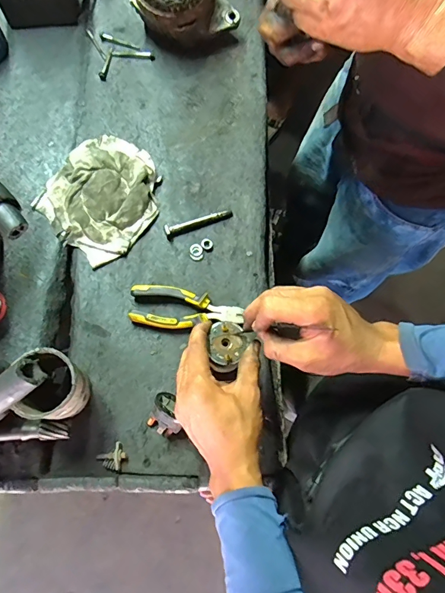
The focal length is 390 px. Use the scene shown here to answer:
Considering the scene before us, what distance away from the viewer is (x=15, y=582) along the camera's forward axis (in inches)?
46.31

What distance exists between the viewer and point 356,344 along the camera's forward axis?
37.6 cm

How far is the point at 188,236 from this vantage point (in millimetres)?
562

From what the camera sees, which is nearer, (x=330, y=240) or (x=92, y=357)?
(x=92, y=357)

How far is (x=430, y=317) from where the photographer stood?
154.4cm

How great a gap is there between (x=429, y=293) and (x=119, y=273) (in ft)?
4.54

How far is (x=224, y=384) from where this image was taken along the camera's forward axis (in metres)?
0.41

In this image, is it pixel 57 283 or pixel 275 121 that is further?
pixel 275 121

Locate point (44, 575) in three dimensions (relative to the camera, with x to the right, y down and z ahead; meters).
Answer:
(-0.553, 0.862, 1.193)

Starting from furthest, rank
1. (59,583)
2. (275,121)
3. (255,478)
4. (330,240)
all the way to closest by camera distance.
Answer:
(275,121), (59,583), (330,240), (255,478)

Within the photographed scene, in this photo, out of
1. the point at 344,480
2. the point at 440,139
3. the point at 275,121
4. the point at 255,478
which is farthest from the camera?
the point at 275,121

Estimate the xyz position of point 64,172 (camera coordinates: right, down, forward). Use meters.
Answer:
(-0.224, -0.176, 0.541)

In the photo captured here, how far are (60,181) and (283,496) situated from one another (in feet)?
1.66

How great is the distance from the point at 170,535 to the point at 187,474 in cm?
95.3

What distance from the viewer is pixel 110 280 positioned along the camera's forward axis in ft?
1.73

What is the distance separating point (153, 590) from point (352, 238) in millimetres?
1231

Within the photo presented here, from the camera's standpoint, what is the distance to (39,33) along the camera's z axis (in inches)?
24.12

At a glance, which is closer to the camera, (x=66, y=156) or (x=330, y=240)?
(x=66, y=156)

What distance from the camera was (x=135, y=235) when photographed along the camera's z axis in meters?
0.55

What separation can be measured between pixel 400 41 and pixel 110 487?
0.53 m

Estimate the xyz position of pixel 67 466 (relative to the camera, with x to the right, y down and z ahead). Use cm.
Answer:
(-18.5, 20.3, 46.1)

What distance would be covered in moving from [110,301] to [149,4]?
42.7 cm

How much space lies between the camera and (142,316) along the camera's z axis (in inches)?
19.69
